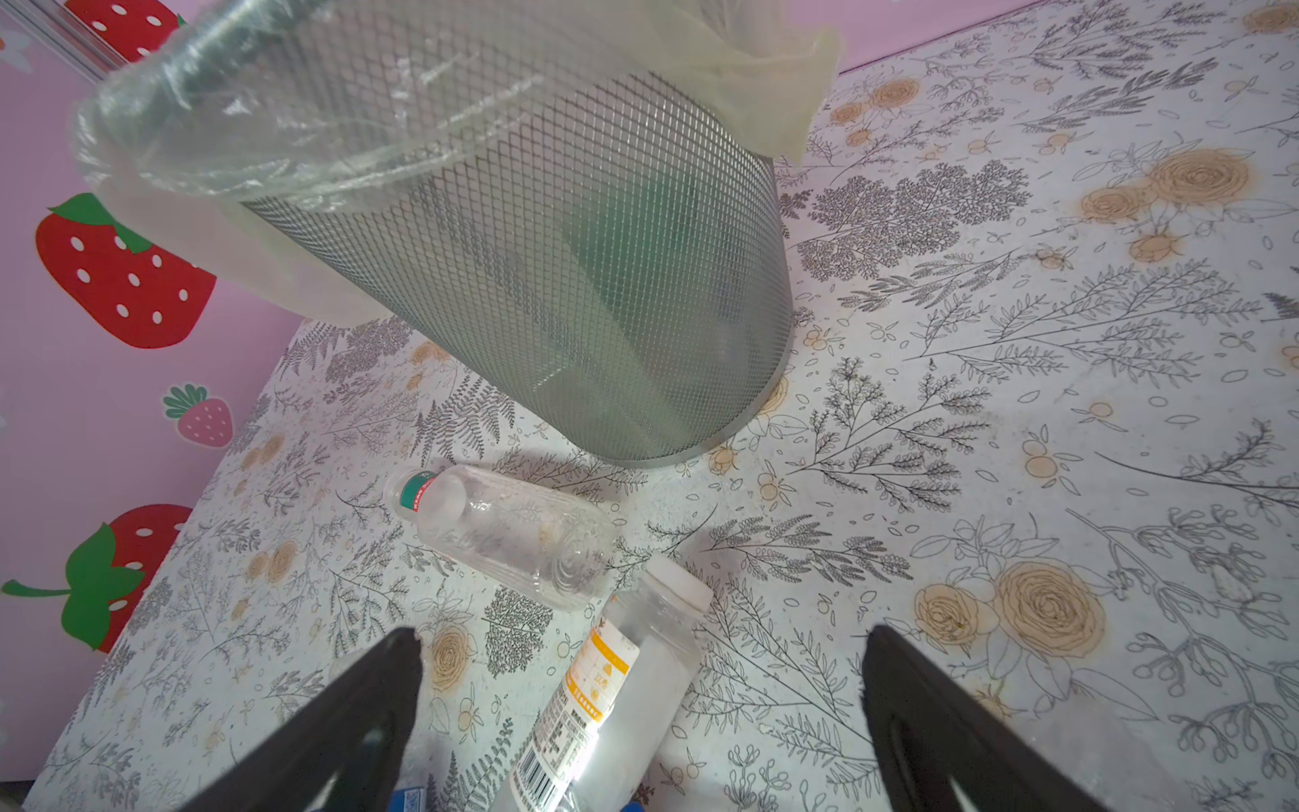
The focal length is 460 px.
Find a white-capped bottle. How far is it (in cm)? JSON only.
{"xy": [611, 708], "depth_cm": 21.9}
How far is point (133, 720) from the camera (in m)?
0.45
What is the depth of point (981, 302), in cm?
29.4
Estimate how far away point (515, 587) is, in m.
0.31
